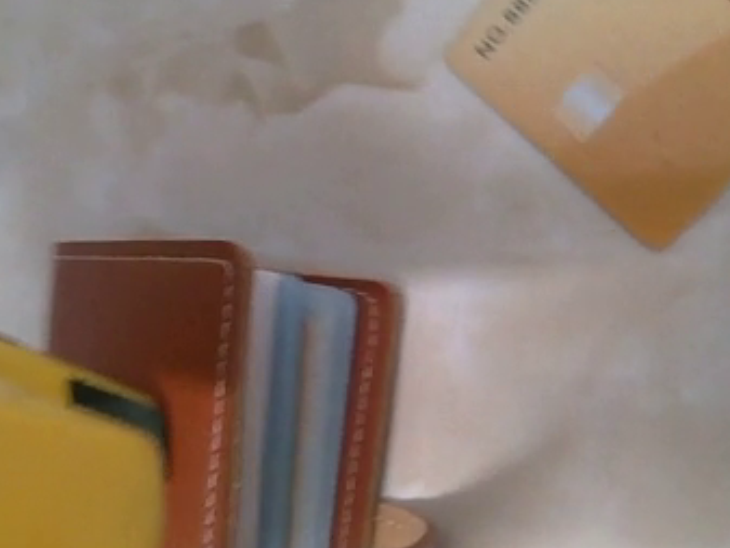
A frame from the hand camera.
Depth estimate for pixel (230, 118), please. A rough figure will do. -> 18 cm, roughly.
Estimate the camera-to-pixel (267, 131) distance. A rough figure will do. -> The camera is 18 cm from pixel (267, 131).
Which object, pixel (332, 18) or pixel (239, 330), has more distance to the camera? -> I'd go with pixel (332, 18).
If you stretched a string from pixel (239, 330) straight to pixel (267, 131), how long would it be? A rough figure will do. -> Looks like 6 cm.
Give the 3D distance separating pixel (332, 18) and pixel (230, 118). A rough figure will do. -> About 3 cm apart.
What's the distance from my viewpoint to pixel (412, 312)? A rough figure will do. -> The camera is 16 cm from pixel (412, 312).
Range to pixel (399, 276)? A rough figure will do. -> Estimated at 16 cm.
